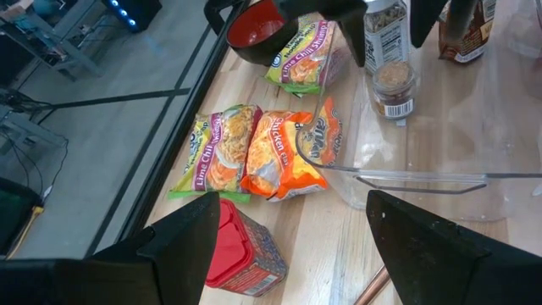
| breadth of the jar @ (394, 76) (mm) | 40 |
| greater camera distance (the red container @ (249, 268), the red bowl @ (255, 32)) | red bowl |
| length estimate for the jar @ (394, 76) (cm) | 6 |
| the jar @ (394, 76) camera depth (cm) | 27 |
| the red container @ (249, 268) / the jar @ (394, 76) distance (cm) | 22 |
